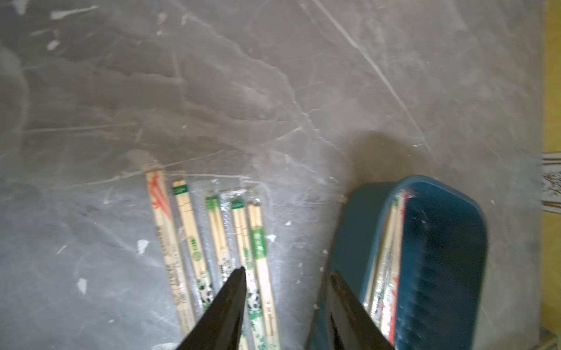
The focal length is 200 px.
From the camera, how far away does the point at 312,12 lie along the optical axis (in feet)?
0.683

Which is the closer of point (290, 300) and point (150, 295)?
point (150, 295)

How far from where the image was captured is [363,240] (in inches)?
6.62

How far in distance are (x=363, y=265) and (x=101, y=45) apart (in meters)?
0.257

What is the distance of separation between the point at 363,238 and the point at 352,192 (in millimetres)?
66

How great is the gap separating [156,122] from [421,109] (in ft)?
1.032

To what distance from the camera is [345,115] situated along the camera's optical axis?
22.2 cm

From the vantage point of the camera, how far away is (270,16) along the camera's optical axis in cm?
19.1

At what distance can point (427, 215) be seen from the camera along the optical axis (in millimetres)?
251

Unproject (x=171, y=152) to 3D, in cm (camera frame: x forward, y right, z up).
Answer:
(16.2, -9.1, 1.4)

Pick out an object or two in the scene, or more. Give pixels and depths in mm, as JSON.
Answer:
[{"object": "bench", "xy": [273, 91], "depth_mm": 192}, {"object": "storage box", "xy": [440, 242], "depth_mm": 244}]

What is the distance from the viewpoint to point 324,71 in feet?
0.699

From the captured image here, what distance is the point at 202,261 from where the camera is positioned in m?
0.168

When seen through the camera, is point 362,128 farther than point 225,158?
Yes

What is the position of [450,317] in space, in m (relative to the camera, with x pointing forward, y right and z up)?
(0.217, 0.188, -0.154)

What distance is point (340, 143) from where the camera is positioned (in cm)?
22.0

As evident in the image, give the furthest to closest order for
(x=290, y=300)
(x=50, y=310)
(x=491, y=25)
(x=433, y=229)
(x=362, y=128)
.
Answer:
(x=491, y=25) → (x=433, y=229) → (x=362, y=128) → (x=290, y=300) → (x=50, y=310)

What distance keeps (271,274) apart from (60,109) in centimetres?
20.7
